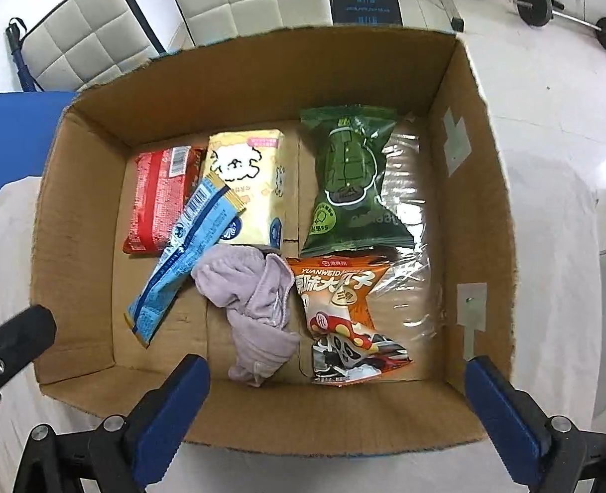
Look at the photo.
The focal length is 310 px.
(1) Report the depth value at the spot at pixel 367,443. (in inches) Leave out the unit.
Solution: 4.9
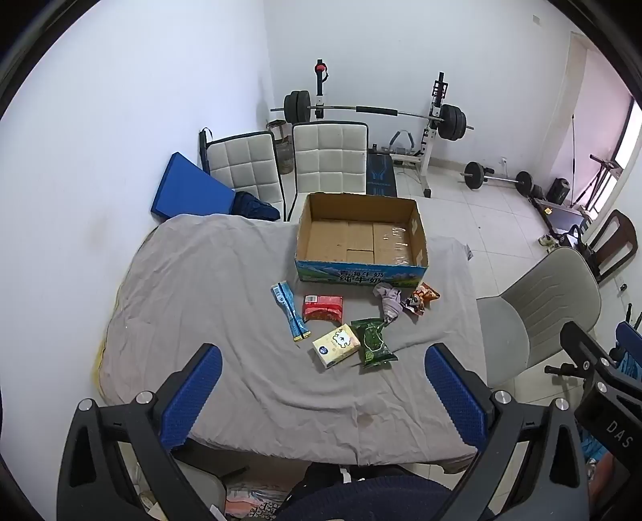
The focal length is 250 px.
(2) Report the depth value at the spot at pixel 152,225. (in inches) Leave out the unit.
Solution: 30.9
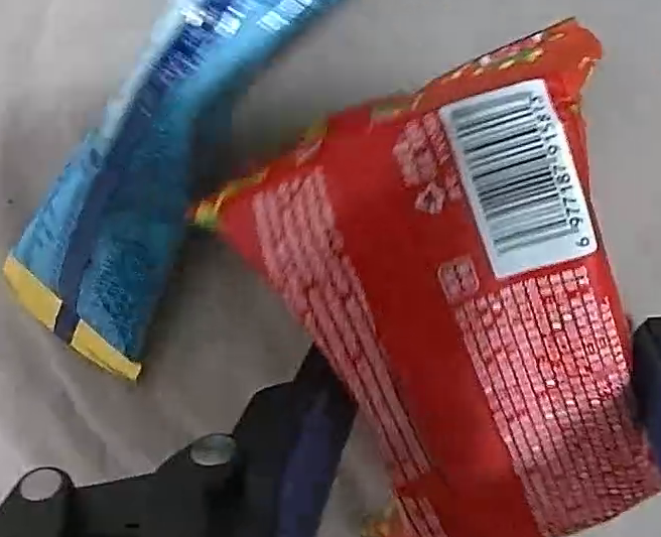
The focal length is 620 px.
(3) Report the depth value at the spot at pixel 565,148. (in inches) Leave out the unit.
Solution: 3.4
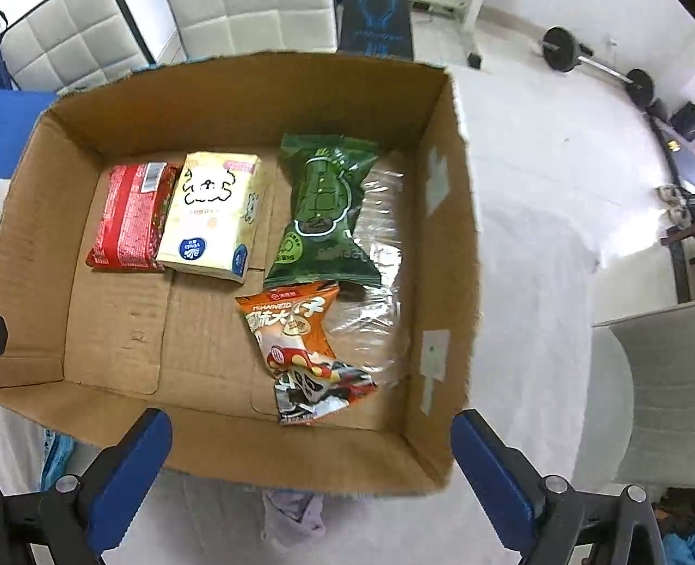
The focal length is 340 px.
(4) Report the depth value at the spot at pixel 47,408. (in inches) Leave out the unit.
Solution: 5.7
